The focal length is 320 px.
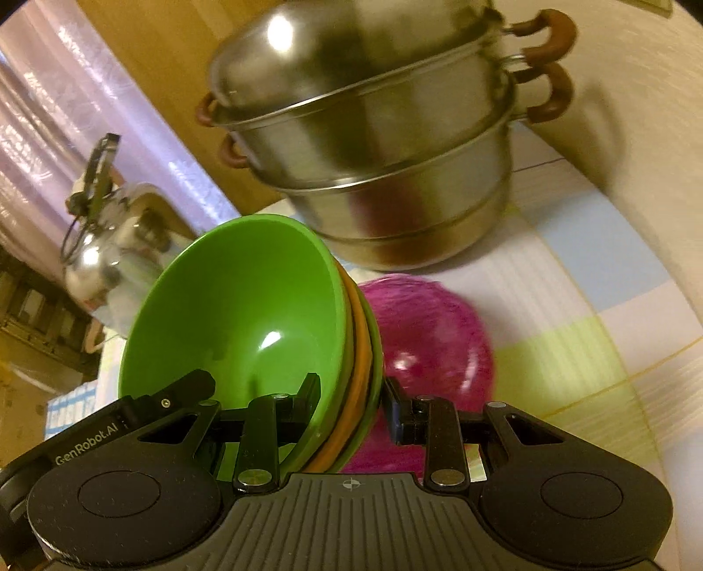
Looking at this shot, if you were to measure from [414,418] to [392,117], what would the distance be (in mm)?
188

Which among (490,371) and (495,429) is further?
(490,371)

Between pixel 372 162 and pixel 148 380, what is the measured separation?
0.677 feet

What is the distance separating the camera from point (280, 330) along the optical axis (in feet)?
0.636

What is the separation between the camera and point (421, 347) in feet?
0.844

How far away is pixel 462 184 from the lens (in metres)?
0.248

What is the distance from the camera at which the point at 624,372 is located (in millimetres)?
210

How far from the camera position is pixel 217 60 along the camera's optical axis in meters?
0.201

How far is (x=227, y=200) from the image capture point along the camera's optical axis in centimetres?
51.4

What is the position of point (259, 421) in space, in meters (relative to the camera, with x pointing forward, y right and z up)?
(0.080, -0.024, -0.032)

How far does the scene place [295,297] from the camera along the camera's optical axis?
18.1 centimetres

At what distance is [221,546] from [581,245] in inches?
15.02

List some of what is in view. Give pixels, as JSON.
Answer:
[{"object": "pink glass bowl", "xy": [431, 347]}]

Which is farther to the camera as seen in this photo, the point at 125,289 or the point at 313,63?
the point at 125,289

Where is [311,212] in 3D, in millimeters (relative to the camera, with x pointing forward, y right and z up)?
(293, -35, 82)

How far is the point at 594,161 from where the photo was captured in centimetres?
30.4

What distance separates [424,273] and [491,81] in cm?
21.0
